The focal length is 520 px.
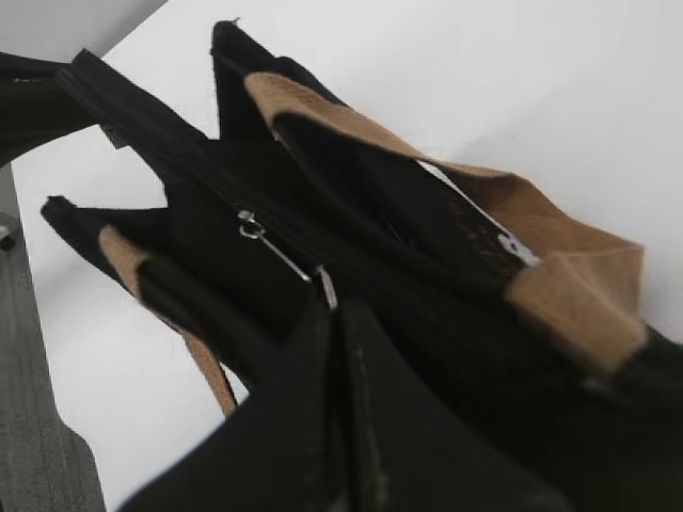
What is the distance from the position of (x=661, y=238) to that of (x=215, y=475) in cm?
26.5

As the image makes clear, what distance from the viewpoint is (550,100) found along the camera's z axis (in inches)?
12.70

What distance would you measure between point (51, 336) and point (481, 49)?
0.415 metres

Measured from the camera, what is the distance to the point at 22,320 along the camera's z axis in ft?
6.097

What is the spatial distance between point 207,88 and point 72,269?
20.7cm

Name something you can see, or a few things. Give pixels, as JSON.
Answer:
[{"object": "zipper", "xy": [280, 254]}]

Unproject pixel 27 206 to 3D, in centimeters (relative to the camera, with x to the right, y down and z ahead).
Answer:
(-33.6, -3.2, 56.1)

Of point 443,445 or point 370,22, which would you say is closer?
point 443,445

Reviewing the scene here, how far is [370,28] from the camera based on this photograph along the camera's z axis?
42.4 centimetres

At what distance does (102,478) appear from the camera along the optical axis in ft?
1.191

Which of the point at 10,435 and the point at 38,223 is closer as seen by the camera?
the point at 38,223

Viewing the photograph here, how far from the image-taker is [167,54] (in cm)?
55.3

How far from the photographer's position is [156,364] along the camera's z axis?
383 mm

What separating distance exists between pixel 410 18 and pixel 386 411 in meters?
0.387

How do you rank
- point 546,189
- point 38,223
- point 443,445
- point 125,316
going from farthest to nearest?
point 38,223, point 125,316, point 546,189, point 443,445

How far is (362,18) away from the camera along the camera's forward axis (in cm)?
43.4

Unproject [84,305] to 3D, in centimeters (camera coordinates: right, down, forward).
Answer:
(-21.9, 5.8, 44.6)

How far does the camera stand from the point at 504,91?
0.341 meters
